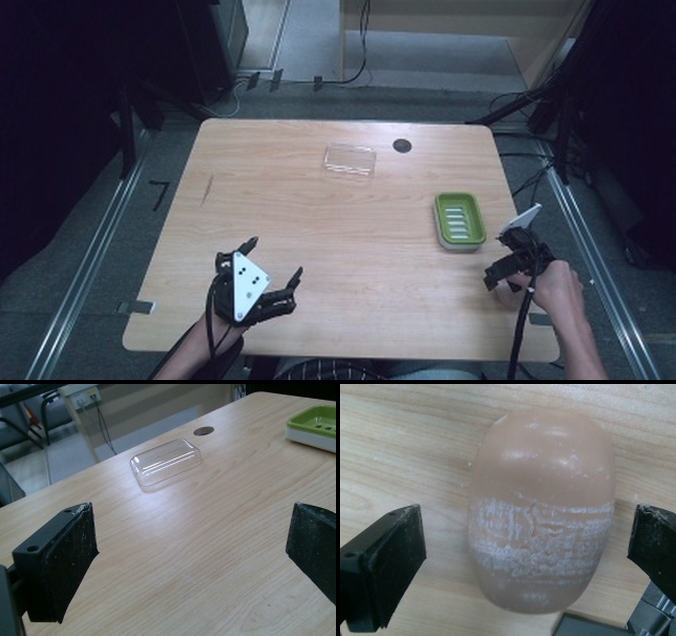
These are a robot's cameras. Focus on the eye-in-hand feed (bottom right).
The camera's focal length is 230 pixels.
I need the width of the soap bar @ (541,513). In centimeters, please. ~5.1 centimeters
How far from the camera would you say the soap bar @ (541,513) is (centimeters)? ~7.9 centimeters
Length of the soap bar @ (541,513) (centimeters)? ~7.5 centimeters
